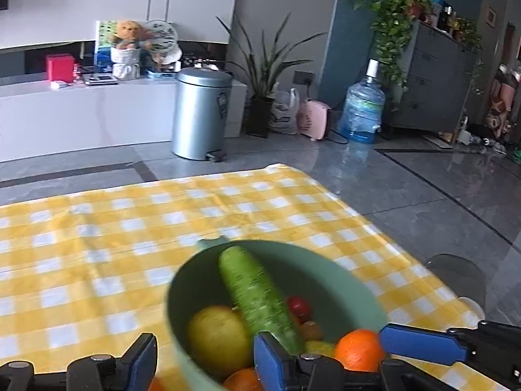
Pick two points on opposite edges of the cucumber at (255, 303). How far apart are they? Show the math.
Physical span ≈ 3.6 cm
Opposite edges: (240, 312), (279, 292)
Span in pixels = √((279 − 240)² + (312 − 292)²) = 44 px
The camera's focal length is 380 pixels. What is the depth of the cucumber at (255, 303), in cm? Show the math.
Distance from the camera = focal length × physical span ÷ span in pixels = 380 × 3.6 ÷ 44 = 31.1 cm
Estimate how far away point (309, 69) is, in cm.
225.7
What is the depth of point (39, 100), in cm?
144.1
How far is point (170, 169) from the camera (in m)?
1.607
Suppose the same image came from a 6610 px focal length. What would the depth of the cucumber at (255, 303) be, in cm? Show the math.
Distance from the camera = focal length × physical span ÷ span in pixels = 6610 × 3.6 ÷ 44 = 540.8 cm
